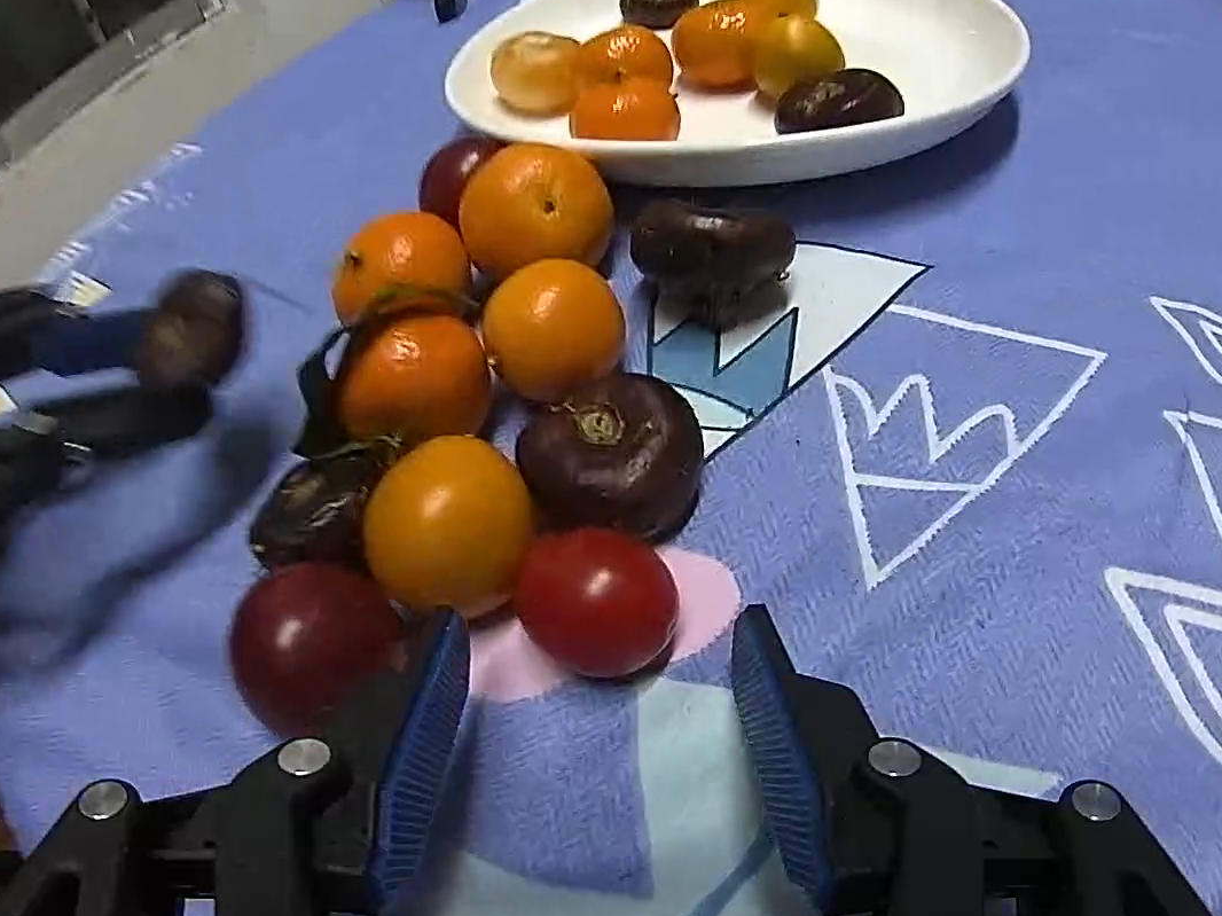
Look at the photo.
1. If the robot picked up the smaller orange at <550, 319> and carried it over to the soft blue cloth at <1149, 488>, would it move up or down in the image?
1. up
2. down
2.
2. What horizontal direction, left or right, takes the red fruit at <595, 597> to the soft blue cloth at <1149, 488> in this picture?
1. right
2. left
1.
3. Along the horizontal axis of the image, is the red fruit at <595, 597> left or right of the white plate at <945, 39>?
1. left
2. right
1.
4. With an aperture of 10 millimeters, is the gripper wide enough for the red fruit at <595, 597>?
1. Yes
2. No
2.
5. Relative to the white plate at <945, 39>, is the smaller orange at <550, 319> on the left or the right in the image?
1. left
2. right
1.
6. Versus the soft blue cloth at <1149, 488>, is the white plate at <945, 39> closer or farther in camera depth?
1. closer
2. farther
2.
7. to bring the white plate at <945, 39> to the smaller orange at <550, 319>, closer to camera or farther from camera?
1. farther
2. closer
2.
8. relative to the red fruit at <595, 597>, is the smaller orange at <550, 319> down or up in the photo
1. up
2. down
1.
